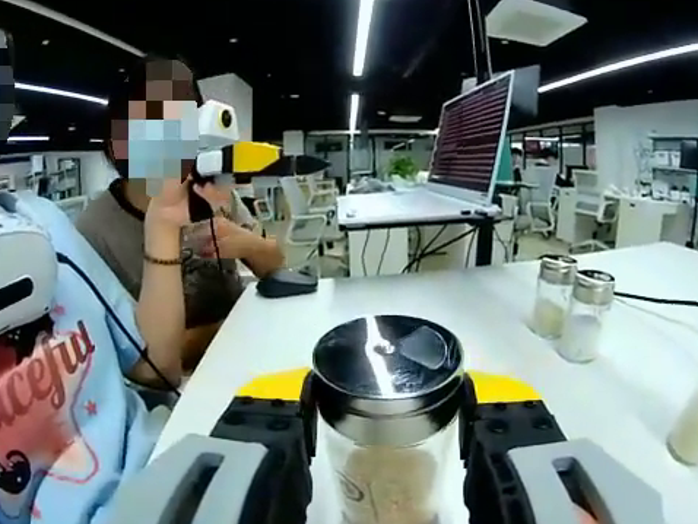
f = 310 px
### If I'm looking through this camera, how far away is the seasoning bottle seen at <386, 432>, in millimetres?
85

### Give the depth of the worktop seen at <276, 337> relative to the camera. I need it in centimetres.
34.6

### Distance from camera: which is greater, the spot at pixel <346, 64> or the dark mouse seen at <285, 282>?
spot at pixel <346, 64>

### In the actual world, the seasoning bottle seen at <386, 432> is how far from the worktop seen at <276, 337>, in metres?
0.280

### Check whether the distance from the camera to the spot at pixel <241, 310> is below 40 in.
Yes.

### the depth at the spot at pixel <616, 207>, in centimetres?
230.3

